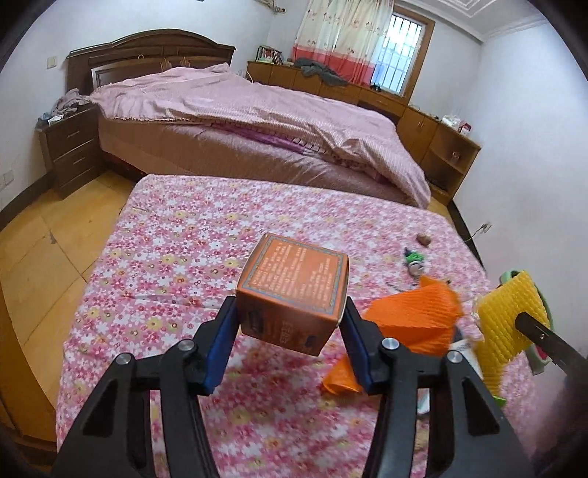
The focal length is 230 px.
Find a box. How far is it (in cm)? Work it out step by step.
Location: (293, 284)
Edges: (239, 279), (343, 309)
Apparent span = √((343 - 239)² + (309 - 279)²) = 108 px
Actual span ≈ 4.9 cm
Distance from the camera = focal length · actual span / apparent span = 230 · 4.9 / 108 = 10.4 cm
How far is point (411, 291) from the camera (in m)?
0.157
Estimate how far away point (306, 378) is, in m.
0.141
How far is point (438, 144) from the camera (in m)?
2.007
